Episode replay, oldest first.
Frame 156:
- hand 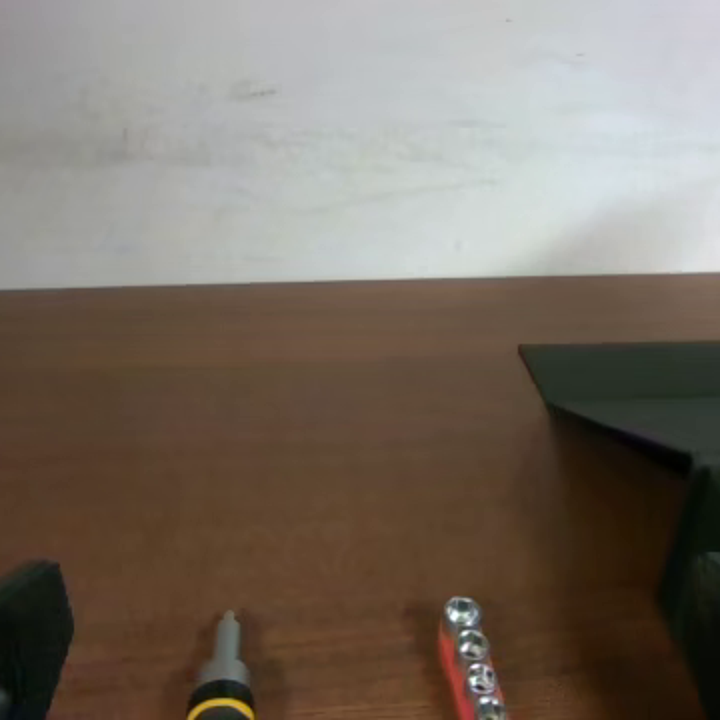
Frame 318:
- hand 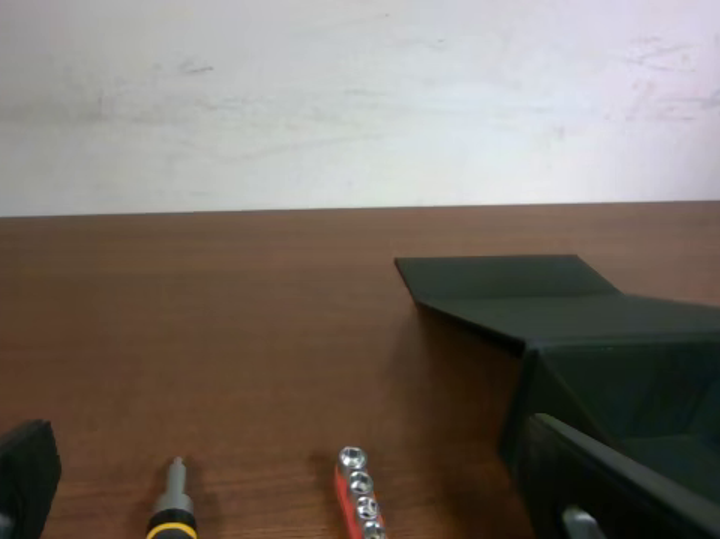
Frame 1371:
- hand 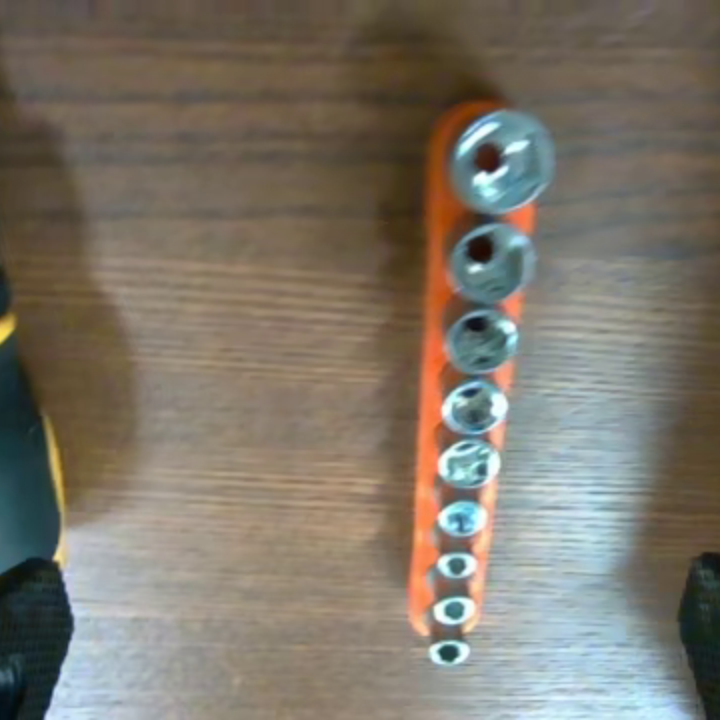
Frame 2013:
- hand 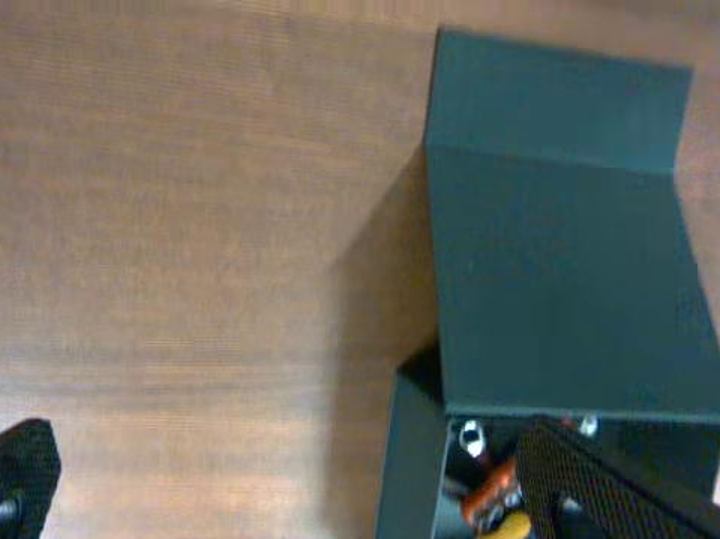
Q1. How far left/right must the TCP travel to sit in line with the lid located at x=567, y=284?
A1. 18.6 centimetres to the right.

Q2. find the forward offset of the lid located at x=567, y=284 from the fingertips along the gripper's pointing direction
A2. Approximately 21.7 centimetres.

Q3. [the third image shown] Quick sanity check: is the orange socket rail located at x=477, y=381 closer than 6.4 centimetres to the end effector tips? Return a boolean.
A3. True

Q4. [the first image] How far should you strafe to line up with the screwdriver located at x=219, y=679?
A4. 6.0 centimetres to the left.

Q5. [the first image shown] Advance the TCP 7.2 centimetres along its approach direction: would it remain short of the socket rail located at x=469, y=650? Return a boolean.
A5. True

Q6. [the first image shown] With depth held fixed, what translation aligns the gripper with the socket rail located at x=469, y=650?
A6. 3.7 centimetres to the right, 15.1 centimetres down.

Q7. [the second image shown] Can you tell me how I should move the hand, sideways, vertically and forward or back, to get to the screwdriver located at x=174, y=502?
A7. 5.9 centimetres to the left, 14.5 centimetres down, 10.0 centimetres forward.

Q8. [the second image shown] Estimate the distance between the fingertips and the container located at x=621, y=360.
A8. Approximately 26.5 centimetres.

